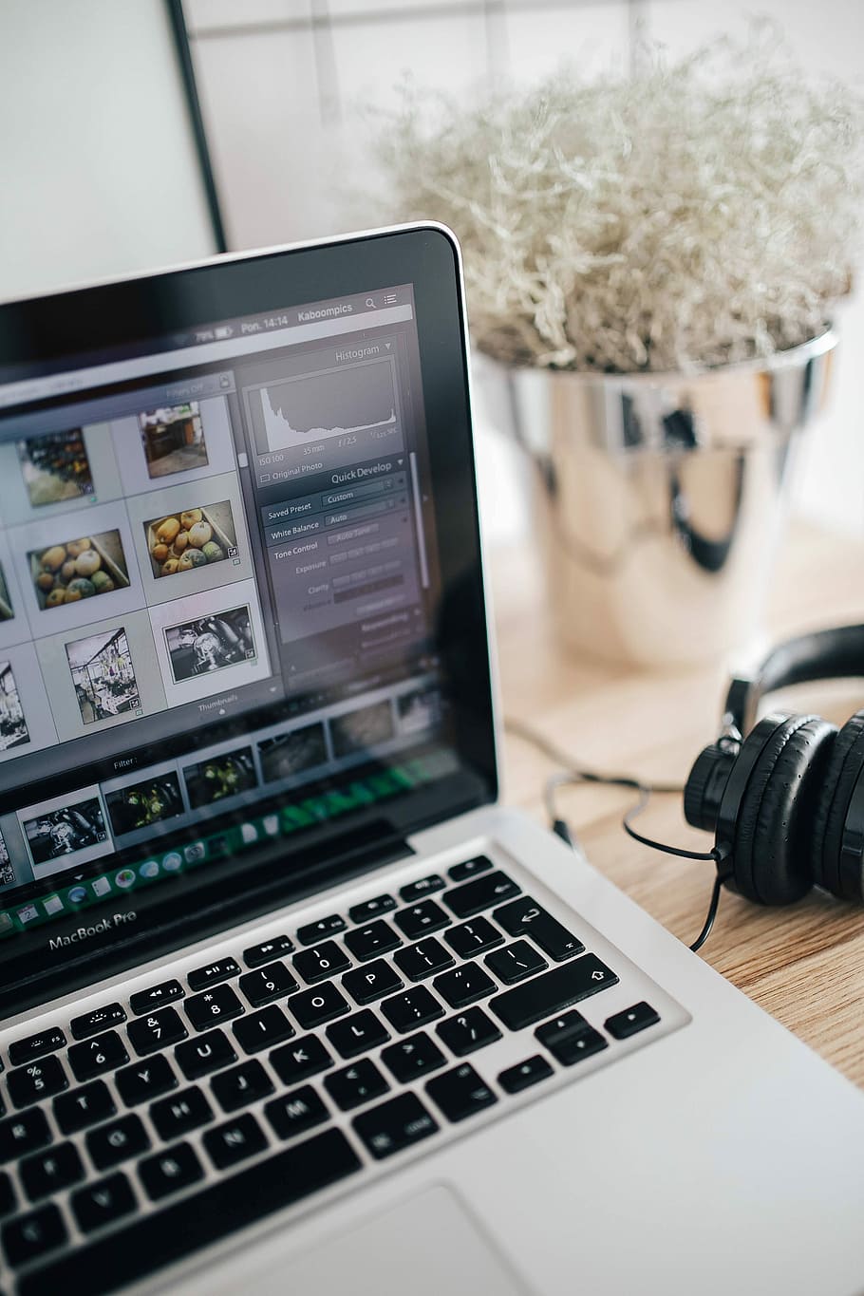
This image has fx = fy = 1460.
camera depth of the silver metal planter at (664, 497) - 60.7 cm
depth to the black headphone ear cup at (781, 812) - 47.4 cm
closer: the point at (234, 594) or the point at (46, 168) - The point at (234, 594)
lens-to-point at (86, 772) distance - 47.2 cm
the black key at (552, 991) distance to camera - 45.8 cm
